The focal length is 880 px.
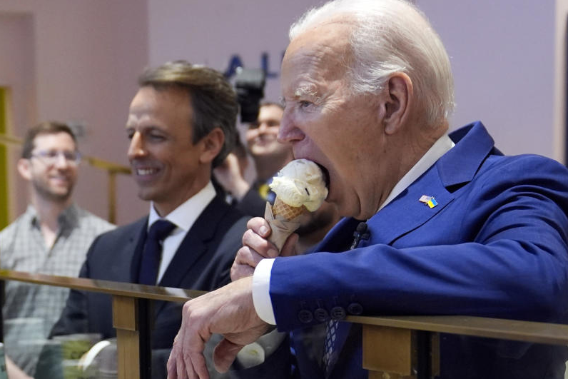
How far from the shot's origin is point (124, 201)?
20.3 feet

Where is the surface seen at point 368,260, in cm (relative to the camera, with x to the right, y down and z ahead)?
(11, 9, 111)

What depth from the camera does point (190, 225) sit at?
237cm

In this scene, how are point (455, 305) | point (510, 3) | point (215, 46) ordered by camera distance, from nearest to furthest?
point (455, 305) < point (510, 3) < point (215, 46)

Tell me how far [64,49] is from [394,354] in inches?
217

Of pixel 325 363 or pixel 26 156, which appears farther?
pixel 26 156

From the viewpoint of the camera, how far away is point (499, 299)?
110cm

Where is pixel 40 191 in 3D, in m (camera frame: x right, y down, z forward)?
(-1.11, 0.01, 4.06)

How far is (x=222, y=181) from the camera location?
381cm

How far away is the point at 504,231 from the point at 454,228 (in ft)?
0.47

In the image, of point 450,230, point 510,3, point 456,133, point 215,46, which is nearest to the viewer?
point 450,230

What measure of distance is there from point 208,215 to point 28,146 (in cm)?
199

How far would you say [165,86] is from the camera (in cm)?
257

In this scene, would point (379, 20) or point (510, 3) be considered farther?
point (510, 3)

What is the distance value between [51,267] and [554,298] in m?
3.17

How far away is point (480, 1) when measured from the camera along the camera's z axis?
374cm

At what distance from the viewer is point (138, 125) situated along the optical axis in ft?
8.46

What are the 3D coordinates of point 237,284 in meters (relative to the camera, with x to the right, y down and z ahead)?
(-0.06, 0.13, 1.21)

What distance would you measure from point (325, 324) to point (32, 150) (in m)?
3.09

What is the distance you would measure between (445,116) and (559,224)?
0.39 m

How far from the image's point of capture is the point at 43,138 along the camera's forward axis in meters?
4.03

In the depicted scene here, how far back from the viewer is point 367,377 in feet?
3.82
